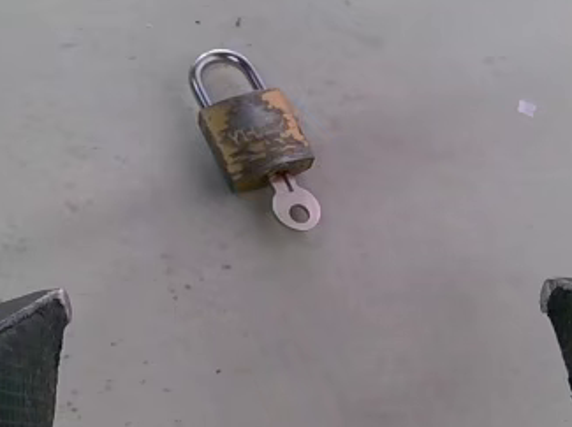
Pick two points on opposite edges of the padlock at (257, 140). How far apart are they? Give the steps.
Physical size ≈ 2.4 cm
Edges: (216, 161), (297, 121)
Size in pixels = √((297 − 216)² + (161 − 121)²) = 90 px
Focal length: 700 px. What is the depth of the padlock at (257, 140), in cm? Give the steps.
Depth = focal length × physical size / size in pixels = 700 × 2.4 / 90 = 18.7 cm
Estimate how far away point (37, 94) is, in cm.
19.5
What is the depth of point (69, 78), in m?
0.198
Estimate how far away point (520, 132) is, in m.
0.206
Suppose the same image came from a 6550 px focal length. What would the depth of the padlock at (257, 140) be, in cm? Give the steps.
Depth = focal length × physical size / size in pixels = 6550 × 2.4 / 90 = 174.7 cm
